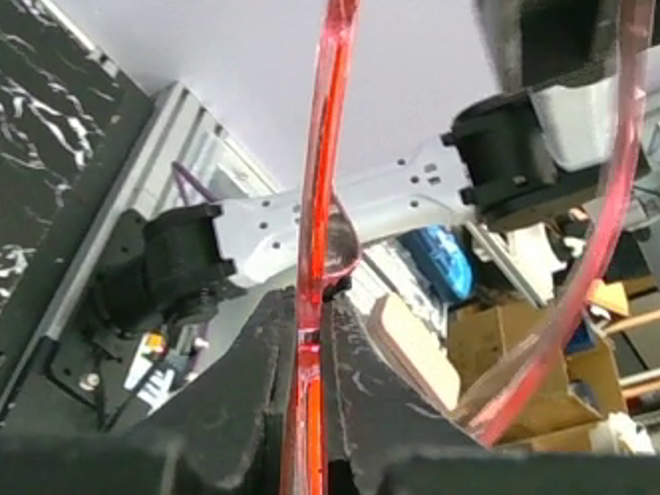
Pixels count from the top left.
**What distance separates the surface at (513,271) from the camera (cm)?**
151.8

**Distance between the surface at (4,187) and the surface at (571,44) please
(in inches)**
22.6

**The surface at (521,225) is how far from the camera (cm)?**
58.6

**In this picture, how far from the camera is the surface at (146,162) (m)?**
0.804

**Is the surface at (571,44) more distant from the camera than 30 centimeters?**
No.

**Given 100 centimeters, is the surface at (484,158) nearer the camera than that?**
Yes.

